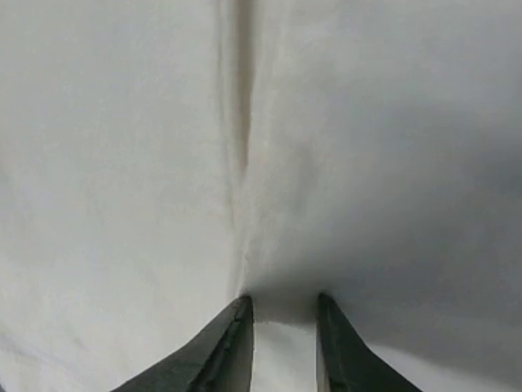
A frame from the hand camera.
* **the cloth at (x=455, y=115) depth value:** 10.1 cm
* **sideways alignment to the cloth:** right 3.3 cm
